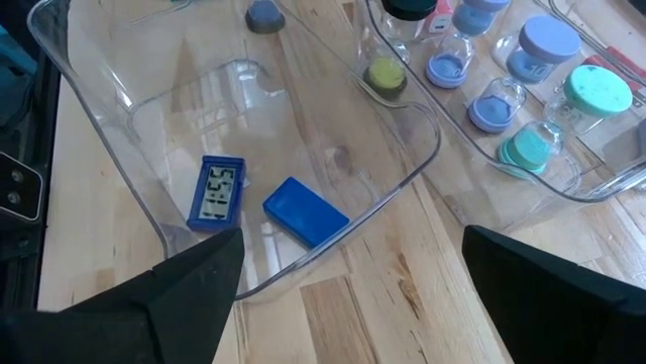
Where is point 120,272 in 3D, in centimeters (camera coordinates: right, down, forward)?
(-15.7, 6.7, 24.3)

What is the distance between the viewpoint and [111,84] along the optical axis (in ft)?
1.06

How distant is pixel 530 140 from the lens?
0.29 meters

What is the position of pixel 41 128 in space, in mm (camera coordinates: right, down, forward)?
(-260, -48, 291)

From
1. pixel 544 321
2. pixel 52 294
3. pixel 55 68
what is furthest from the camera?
pixel 55 68

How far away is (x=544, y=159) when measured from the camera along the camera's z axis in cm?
28.8

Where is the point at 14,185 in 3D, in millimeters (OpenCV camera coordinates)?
(-226, 2, 231)

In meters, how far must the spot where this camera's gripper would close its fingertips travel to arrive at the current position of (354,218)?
0.17

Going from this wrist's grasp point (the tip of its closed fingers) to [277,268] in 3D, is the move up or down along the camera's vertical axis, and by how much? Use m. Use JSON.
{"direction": "down", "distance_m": 0.048}

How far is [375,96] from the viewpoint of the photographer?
34.3cm

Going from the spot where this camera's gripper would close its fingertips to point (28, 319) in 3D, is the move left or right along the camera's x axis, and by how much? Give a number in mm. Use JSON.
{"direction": "left", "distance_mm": 45}

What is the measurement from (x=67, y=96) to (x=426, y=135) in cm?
35.2

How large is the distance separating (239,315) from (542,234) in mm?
262

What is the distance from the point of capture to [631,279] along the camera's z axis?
271 millimetres

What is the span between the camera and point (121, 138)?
296 millimetres

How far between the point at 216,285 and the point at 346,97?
283mm

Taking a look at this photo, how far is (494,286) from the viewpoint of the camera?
9.0 centimetres

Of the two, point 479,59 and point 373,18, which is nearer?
point 373,18

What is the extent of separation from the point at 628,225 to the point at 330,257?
27.4cm

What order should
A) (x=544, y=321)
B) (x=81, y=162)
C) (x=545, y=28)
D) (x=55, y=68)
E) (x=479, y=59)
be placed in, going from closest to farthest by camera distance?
(x=544, y=321) < (x=545, y=28) < (x=81, y=162) < (x=55, y=68) < (x=479, y=59)

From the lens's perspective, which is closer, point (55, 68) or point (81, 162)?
point (81, 162)

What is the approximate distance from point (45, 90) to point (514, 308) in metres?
0.41

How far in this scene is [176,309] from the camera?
0.219 feet

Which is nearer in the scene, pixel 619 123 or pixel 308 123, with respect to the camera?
pixel 308 123

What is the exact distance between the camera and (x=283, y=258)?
0.844 ft

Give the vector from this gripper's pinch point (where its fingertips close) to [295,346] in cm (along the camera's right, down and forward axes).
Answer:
(-3.5, 9.7, 12.0)

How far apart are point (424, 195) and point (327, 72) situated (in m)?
0.17
